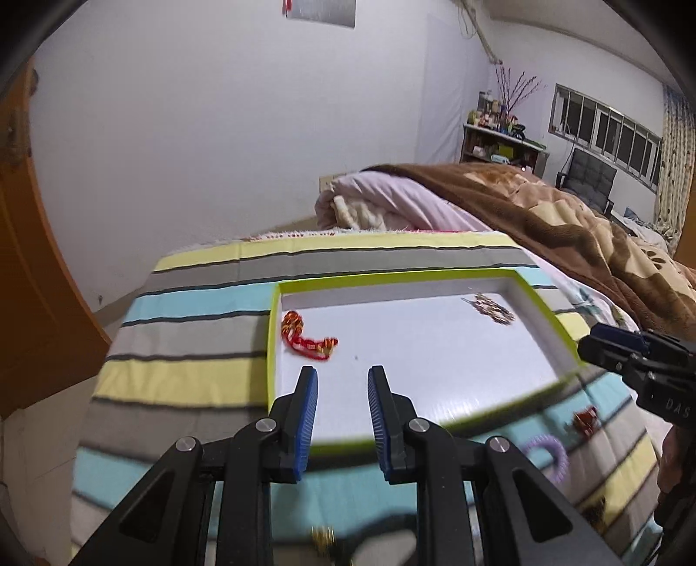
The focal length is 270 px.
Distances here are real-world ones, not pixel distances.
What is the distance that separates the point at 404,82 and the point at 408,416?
1850 mm

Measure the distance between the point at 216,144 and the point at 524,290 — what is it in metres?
1.162

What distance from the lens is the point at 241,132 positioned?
2.982 feet

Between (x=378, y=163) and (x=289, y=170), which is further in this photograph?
(x=378, y=163)

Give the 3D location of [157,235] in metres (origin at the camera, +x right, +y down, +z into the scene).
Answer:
(-0.810, -0.297, 0.920)

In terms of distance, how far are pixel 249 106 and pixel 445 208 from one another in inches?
37.23

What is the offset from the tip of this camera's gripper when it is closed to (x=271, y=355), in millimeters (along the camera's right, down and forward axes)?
(-52, 2, 53)

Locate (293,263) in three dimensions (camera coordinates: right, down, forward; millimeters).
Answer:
(-64, -50, 323)

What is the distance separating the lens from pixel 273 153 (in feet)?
3.497

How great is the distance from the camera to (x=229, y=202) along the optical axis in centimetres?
107.0

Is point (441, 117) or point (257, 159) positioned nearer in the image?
point (257, 159)

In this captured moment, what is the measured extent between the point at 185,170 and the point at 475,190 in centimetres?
106.2

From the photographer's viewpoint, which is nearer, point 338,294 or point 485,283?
point 338,294

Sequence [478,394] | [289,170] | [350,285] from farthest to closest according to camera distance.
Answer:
[289,170], [350,285], [478,394]

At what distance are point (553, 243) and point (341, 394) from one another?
66.3cm

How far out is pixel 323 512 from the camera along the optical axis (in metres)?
0.130

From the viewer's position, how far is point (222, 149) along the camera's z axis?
90.2 centimetres

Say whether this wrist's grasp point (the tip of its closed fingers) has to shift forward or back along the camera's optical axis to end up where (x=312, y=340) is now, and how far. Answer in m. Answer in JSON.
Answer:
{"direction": "forward", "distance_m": 0.097}

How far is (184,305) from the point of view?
0.262 meters

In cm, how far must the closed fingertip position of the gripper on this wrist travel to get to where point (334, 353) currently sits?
9.5

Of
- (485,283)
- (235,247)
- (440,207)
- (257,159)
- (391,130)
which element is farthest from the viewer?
(391,130)

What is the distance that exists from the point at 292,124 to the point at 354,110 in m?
0.379

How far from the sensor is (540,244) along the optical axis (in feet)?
1.756

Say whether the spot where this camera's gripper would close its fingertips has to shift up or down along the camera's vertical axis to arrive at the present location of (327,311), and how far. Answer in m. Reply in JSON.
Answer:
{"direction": "up", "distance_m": 0.027}

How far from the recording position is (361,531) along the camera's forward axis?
12.1cm

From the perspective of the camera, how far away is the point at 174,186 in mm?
858

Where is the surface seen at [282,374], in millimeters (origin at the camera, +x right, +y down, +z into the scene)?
(-50, 57, 207)
